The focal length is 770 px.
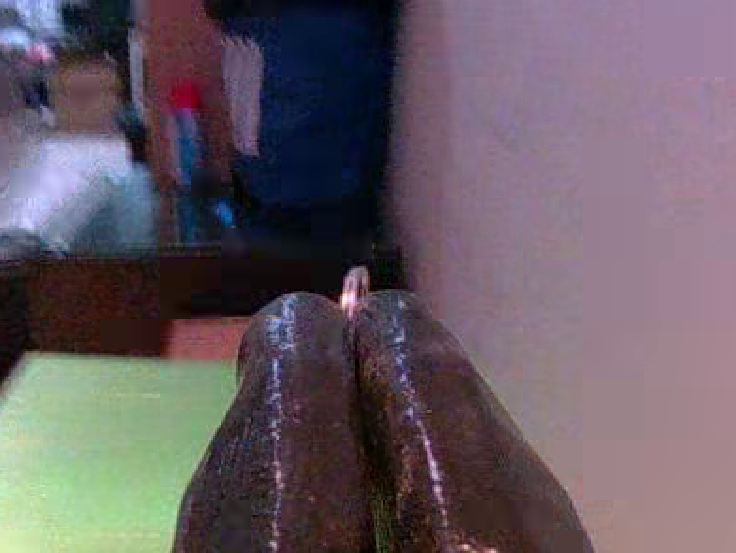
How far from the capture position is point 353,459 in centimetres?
6.7

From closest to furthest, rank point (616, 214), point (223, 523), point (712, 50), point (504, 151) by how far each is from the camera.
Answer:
point (223, 523), point (712, 50), point (616, 214), point (504, 151)

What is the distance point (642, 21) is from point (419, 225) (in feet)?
1.802

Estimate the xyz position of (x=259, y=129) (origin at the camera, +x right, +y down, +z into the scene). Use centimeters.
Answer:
(-17.0, -22.9, 118.6)

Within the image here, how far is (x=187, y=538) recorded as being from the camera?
0.060 meters

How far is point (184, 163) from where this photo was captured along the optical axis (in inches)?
51.54

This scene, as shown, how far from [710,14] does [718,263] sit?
0.111 m

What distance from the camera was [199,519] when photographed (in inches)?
2.37

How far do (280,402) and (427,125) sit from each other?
0.879 metres

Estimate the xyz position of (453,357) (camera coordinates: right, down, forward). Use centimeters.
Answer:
(0.9, 0.8, 8.0)

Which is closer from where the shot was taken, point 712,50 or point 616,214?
point 712,50

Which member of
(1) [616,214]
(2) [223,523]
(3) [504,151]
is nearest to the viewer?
(2) [223,523]

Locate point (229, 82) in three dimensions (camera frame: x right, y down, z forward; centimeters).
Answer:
(-22.4, -31.2, 121.6)

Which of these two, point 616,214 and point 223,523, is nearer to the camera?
point 223,523

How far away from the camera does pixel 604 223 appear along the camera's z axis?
47.1 centimetres

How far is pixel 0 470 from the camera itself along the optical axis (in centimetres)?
54.5

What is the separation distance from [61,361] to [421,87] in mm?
533

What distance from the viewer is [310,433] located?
6.6 centimetres

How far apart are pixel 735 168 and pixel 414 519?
1.081ft

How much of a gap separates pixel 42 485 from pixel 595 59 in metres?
0.472

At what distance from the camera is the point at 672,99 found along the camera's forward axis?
0.395 meters

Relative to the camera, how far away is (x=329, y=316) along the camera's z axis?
8.9 cm
